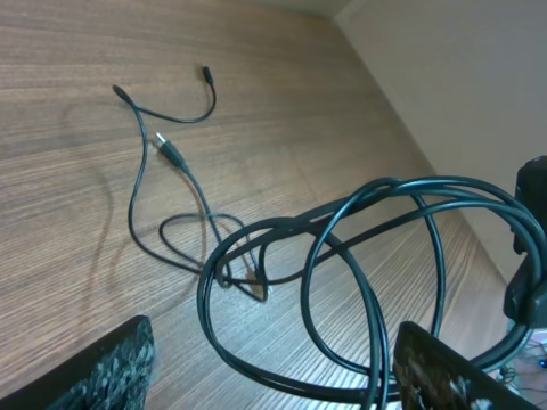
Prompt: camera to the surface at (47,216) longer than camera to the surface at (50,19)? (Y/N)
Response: N

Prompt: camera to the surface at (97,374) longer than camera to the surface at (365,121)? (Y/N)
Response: N

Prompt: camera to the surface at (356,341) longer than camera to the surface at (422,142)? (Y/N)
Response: N

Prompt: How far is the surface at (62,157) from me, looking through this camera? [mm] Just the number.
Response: 322

